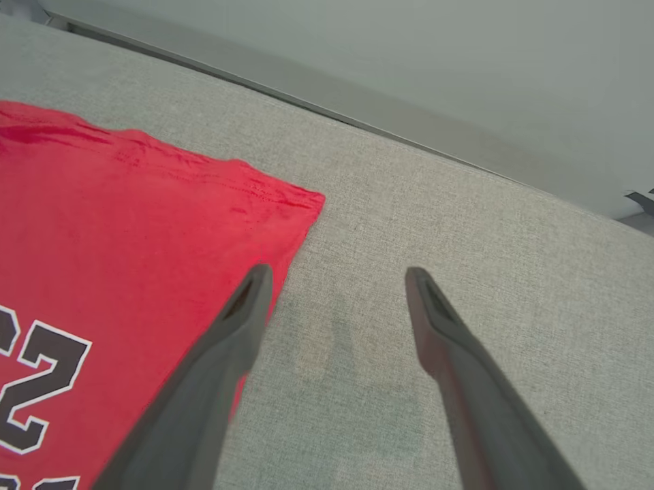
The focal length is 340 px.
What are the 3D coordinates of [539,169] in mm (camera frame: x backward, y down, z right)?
(-522, -120, 336)

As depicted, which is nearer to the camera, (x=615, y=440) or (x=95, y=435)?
(x=95, y=435)

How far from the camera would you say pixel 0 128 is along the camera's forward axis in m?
0.250

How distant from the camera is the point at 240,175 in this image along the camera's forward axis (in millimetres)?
262

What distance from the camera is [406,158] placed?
293mm

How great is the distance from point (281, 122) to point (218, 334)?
24.8cm

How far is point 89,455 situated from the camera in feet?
0.676

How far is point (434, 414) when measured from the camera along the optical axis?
232mm

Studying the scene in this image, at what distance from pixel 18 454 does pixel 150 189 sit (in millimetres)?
195

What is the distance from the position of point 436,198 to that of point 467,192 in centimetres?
3.1

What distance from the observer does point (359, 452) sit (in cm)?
22.2

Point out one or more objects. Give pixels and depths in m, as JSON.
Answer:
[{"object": "pale wall", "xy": [436, 60], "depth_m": 0.404}, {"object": "garment", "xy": [60, 224], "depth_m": 0.236}]

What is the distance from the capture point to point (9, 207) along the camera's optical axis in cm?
23.5

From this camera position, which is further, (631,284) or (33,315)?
(631,284)

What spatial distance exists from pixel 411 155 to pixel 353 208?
79 mm

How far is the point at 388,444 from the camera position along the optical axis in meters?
0.225

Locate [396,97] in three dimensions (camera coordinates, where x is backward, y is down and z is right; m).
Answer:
(-0.488, -0.217, 0.102)

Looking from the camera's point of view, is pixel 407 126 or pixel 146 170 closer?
pixel 146 170
